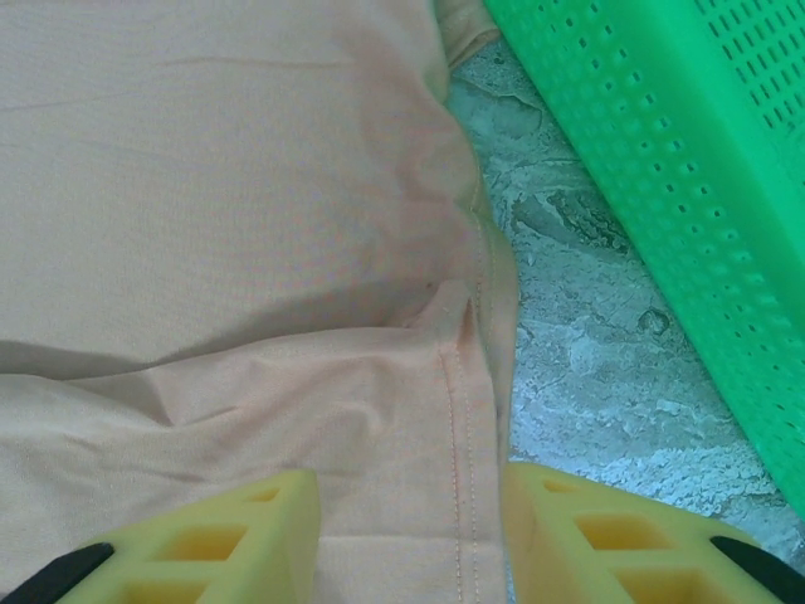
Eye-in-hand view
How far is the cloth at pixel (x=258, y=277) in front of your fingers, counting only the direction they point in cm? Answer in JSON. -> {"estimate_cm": 9.8}
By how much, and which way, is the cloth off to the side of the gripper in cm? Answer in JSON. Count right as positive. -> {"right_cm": -5.4}
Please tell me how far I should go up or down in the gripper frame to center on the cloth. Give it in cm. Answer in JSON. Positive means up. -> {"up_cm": 0.3}
